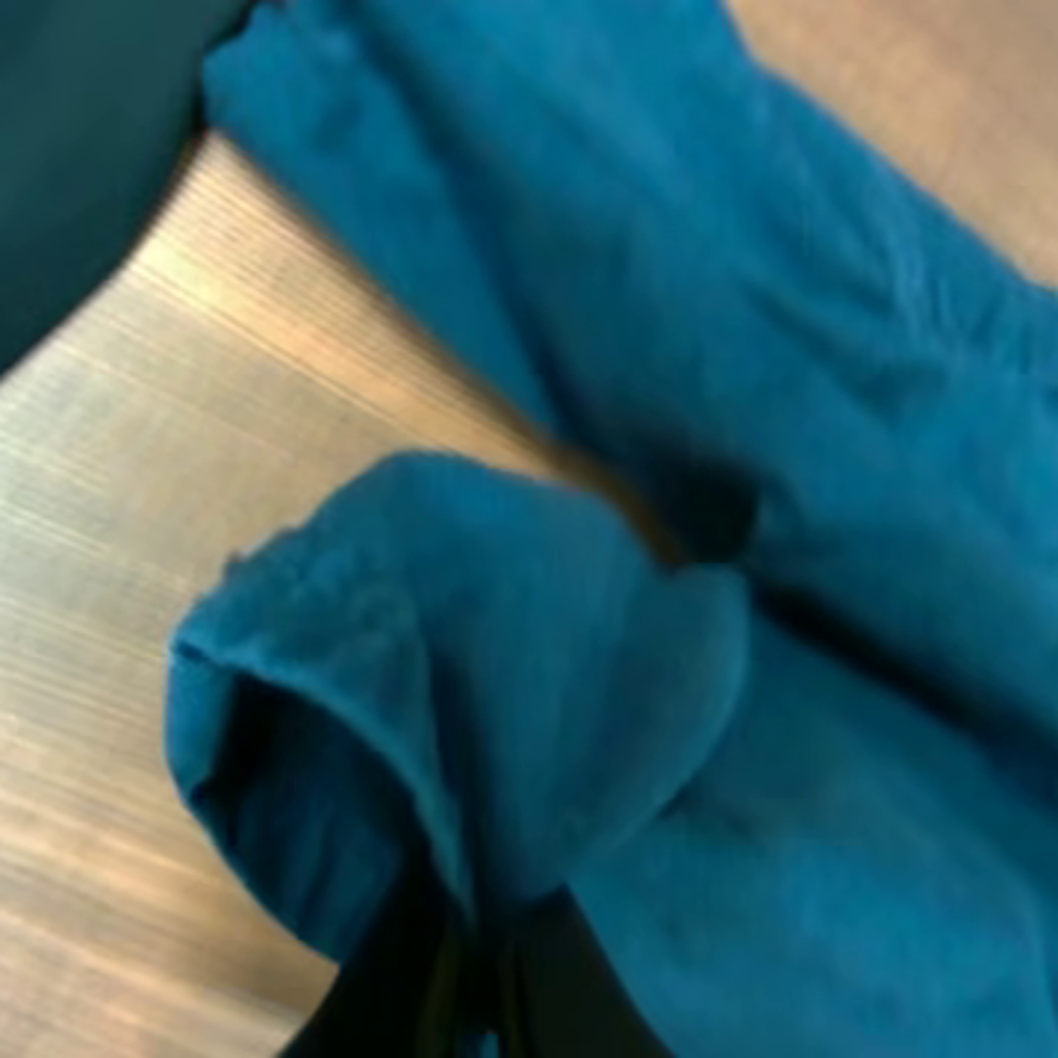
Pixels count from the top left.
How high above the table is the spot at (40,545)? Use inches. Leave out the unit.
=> 0.0
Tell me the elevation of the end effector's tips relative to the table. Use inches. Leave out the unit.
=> 7.2
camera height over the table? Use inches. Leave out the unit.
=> 10.7
